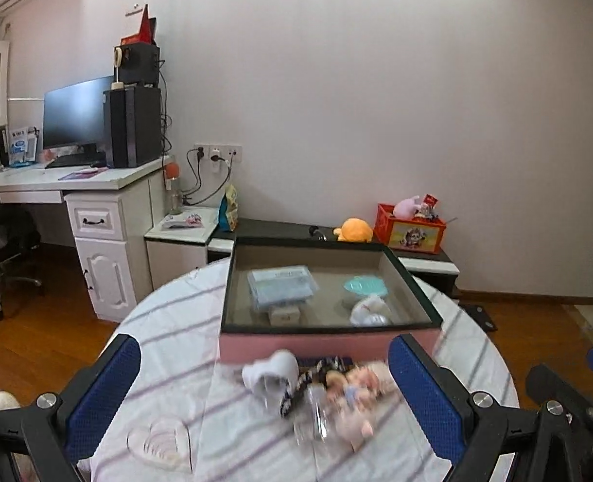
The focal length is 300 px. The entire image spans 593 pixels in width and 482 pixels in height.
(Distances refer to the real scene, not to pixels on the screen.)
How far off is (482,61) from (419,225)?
103.8 centimetres

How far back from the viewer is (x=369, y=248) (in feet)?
1.809

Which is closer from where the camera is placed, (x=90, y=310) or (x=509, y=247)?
(x=90, y=310)

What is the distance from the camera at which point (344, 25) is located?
1183 mm

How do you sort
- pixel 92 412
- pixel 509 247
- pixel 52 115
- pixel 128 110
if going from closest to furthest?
pixel 92 412
pixel 128 110
pixel 52 115
pixel 509 247

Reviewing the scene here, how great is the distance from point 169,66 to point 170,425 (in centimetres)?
157.8

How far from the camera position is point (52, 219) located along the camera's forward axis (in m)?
1.590

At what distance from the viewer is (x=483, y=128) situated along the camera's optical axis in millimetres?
1351

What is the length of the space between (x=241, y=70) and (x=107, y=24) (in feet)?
2.943

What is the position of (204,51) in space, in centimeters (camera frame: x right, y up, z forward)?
(-43.1, 95.8, 123.2)

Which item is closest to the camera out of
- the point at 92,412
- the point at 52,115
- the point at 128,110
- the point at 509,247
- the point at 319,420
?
the point at 92,412

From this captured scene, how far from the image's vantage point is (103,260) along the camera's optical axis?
109.9 centimetres

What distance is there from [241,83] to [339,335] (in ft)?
4.442

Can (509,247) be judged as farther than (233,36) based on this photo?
Yes

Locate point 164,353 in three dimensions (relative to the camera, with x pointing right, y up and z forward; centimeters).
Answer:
(-15.7, -13.7, 31.7)

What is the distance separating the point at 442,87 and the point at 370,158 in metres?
0.576

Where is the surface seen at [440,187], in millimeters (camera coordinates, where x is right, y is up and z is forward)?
(800, 297, 1500)

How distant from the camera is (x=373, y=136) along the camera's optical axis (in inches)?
55.50

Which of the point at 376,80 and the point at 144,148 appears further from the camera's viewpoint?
the point at 376,80

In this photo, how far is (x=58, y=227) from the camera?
1.622m

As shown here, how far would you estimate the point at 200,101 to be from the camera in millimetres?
1341

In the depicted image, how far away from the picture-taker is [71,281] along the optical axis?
1464 millimetres

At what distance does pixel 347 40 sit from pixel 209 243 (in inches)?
46.93
